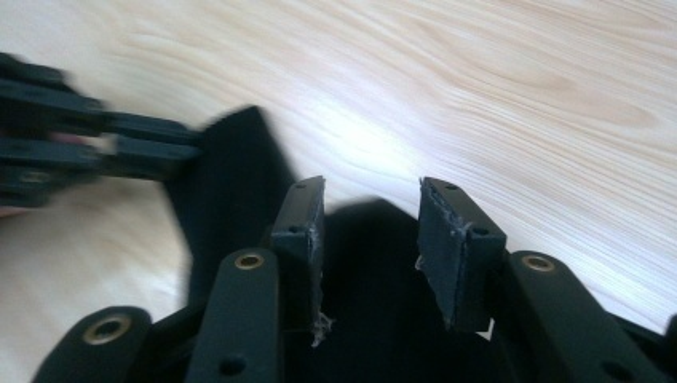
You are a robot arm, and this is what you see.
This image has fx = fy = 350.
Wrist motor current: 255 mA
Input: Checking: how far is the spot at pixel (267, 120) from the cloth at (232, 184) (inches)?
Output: Approximately 1.9 in.
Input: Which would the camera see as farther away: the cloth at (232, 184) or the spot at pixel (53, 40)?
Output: The spot at pixel (53, 40) is deeper.
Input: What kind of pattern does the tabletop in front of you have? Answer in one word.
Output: Woodgrain
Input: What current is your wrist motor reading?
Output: My wrist motor current reads 255 mA.
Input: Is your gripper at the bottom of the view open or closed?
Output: My gripper is open, with a gap between its two fingers.
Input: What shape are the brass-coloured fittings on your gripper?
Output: Round, like rings
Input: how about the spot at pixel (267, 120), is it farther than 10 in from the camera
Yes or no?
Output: No
